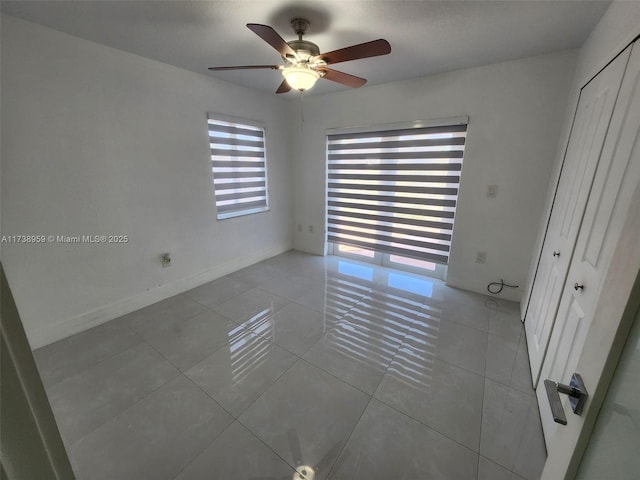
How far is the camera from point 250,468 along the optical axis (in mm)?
1274

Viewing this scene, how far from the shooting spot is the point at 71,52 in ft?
6.40

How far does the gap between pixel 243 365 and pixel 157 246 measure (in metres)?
1.62

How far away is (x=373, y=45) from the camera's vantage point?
1.50 metres

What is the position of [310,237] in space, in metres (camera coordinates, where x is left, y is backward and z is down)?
(0.15, -4.21, -0.04)

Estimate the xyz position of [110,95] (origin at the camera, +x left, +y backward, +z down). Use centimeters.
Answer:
(175, -218, -121)

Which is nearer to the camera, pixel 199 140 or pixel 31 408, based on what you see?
pixel 31 408

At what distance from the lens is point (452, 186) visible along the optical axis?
292 centimetres

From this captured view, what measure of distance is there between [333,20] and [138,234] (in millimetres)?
2461

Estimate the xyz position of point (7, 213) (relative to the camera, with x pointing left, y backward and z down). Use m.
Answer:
(2.17, -1.82, -0.18)

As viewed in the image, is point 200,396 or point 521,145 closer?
point 200,396

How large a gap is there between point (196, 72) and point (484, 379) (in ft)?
12.2

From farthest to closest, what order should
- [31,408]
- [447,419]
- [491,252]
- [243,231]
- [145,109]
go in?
[243,231], [491,252], [145,109], [447,419], [31,408]

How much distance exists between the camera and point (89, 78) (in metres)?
2.06

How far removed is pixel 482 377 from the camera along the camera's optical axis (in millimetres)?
1806

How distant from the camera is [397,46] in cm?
212

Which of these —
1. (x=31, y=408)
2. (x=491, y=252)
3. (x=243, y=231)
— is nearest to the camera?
(x=31, y=408)

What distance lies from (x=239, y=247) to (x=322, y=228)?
4.16ft

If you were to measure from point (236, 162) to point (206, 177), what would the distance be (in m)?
0.47

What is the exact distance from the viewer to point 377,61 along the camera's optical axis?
2.40 m

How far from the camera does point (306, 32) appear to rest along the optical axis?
6.20 ft

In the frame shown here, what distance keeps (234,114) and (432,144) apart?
2333 millimetres

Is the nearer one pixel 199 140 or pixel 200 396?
pixel 200 396
